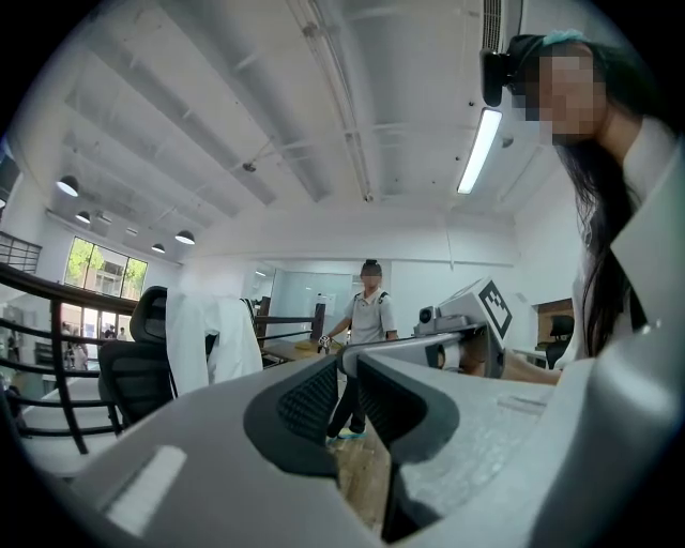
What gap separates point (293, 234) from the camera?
3434mm

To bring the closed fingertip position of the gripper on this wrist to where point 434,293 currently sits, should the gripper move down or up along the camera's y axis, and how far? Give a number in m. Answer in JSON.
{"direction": "down", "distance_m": 0.242}

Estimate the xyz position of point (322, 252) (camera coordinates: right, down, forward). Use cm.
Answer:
(-46.0, -48.0, 316.2)

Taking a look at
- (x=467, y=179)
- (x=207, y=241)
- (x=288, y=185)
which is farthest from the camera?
(x=207, y=241)

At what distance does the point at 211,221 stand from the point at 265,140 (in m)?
3.886

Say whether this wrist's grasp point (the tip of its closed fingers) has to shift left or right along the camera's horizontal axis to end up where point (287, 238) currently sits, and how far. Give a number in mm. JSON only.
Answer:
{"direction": "left", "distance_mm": 1323}

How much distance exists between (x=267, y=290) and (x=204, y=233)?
10.052 feet

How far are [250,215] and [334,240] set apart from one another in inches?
106.35

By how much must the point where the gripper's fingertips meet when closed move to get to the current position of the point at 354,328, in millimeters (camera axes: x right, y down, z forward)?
(72, 414, 1304)

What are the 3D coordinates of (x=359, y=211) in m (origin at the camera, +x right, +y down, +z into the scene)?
(0.266, -1.315, 3.134)

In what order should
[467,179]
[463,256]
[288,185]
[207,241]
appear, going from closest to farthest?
[467,179] < [463,256] < [288,185] < [207,241]

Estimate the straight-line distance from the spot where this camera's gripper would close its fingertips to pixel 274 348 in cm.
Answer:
172.8

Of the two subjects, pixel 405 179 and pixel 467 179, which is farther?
pixel 405 179

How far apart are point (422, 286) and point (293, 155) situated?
3166mm

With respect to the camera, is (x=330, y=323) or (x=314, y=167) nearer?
(x=314, y=167)

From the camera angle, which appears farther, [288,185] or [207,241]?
[207,241]

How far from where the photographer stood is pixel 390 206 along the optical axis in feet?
9.765

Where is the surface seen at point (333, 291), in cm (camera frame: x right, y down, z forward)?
(-37.8, 46.8, 484.9)

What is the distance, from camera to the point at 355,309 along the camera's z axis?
1.442 meters

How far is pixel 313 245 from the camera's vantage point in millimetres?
3249

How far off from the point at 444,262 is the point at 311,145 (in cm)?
293.7

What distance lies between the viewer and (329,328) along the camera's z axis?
4663 millimetres

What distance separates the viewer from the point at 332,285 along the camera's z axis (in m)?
4.888

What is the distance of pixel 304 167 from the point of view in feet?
8.643

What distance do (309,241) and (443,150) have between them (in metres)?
2.854

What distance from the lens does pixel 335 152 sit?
2261mm

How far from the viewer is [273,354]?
1.348 m
